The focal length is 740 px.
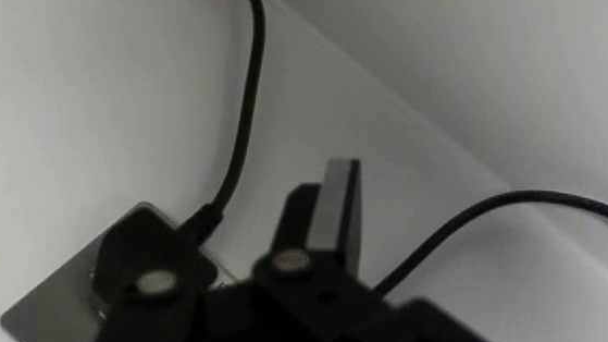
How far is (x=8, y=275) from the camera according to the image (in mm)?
357

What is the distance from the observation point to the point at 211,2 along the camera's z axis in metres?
0.48

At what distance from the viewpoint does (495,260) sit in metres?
0.43

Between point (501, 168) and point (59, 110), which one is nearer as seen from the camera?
point (59, 110)

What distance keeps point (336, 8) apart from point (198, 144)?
0.12 m

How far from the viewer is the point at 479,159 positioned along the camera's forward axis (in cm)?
46.3

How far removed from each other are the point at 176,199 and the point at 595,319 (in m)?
0.25

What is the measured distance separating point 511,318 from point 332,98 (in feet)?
0.56

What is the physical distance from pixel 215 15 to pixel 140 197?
13.8 cm

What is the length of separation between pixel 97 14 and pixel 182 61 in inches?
2.18

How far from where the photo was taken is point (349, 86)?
1.553ft

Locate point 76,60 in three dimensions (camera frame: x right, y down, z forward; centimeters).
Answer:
(-12.4, -6.2, 42.7)

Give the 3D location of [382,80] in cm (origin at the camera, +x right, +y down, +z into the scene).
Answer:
(5.1, -5.9, 47.4)

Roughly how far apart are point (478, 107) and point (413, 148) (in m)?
0.05

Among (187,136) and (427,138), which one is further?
(427,138)

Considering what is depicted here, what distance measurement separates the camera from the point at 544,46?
384mm

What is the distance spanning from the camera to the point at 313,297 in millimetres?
112

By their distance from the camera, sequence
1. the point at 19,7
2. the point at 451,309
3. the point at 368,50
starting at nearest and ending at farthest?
the point at 451,309 < the point at 19,7 < the point at 368,50

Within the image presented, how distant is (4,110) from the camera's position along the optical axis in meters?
0.40

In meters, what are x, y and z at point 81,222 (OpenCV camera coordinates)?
(-0.107, 0.024, 0.379)

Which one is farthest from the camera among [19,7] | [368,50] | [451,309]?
[368,50]

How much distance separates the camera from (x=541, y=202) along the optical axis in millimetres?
438
